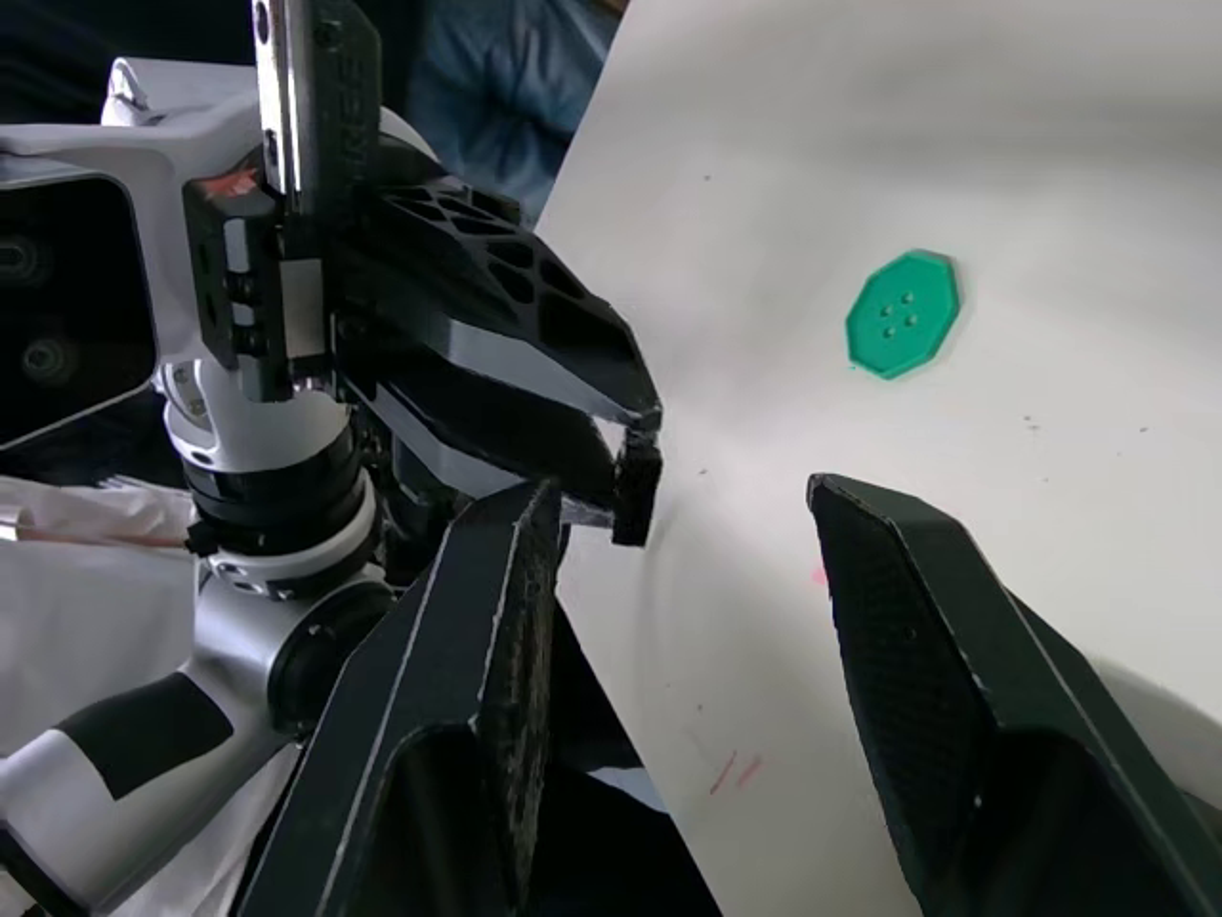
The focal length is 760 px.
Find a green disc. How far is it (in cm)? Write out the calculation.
Pixel: (904, 310)
Edge pixels: (871, 371), (936, 255)
Apparent span = sqrt((936 - 871)**2 + (371 - 255)**2) = 133 px
Real span ~ 4.4 cm
Depth = focal length * real span / apparent span = 760 * 4.4 / 133 = 25.1 cm
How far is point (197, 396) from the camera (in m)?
0.226
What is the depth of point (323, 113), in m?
0.125
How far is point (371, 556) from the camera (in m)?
0.310
